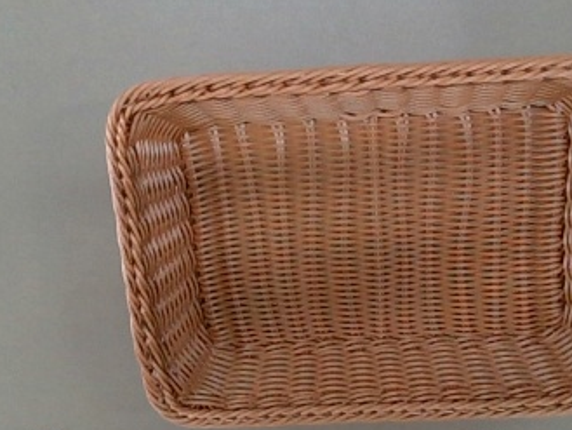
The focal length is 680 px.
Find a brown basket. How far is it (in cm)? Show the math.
Position in the image: (360, 241)
Edge pixels: (376, 67), (391, 418)
Size in the image = √((391 − 376)² + (418 − 67)²) = 351 px
Physical size ≈ 23.2 cm
Depth = focal length × physical size ÷ size in the image = 680 × 23.2 ÷ 351 = 44.9 cm
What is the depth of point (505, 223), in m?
0.481
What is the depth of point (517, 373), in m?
0.470
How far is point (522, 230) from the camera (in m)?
0.482
